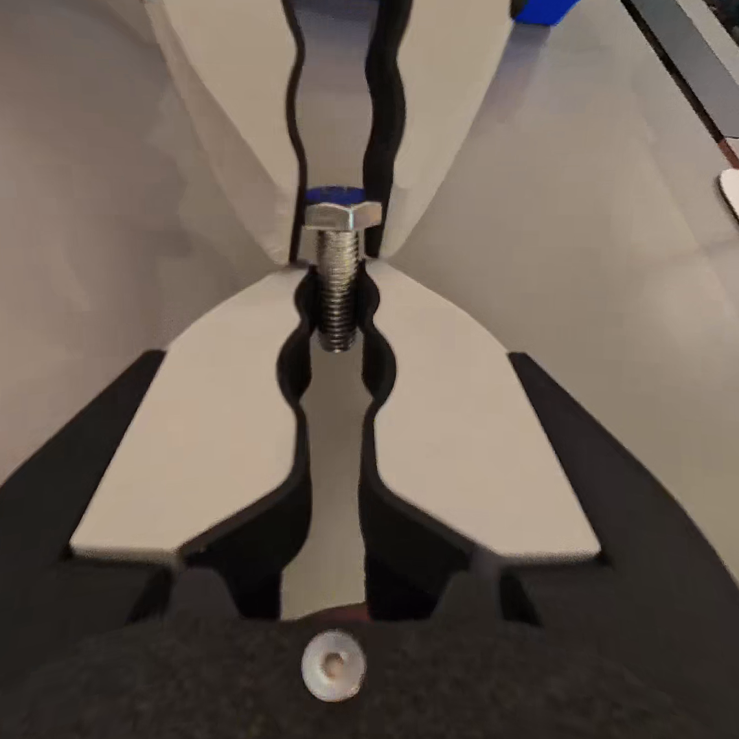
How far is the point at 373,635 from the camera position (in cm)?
5.5

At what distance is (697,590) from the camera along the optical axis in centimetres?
6.5

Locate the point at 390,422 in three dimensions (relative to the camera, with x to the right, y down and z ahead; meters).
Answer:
(0.003, 0.007, 0.082)

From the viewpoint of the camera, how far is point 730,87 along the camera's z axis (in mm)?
524

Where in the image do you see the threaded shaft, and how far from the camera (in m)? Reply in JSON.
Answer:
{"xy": [334, 315], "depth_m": 0.120}

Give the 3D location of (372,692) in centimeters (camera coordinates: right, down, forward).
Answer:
(0.0, 2.9, 5.2)

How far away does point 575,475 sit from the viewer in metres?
0.077

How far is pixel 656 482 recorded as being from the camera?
0.076 m

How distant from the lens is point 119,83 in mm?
230

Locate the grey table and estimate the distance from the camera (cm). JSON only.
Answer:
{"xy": [41, 221], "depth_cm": 19.5}

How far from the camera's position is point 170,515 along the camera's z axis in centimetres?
6.8

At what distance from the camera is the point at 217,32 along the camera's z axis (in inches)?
3.27

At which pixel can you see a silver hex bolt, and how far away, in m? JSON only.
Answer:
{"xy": [336, 261], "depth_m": 0.112}
